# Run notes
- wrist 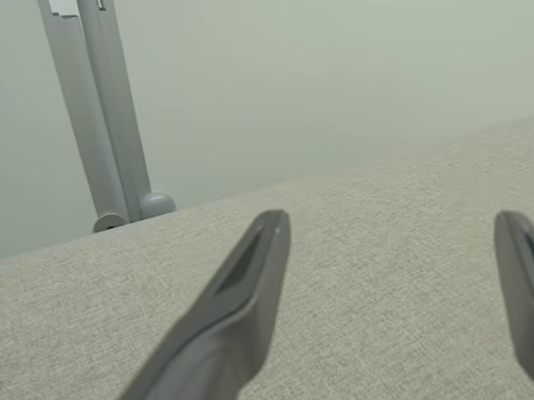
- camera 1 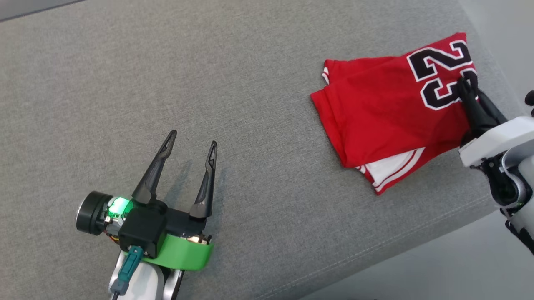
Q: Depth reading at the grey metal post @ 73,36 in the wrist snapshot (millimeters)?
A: 599
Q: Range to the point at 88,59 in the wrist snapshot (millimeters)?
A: 615
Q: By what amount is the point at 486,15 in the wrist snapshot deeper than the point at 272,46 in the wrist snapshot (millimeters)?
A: 117
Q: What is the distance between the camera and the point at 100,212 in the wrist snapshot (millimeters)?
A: 683
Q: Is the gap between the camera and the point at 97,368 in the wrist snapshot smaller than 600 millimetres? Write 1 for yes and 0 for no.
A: 1
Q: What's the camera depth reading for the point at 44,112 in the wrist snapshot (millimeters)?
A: 614
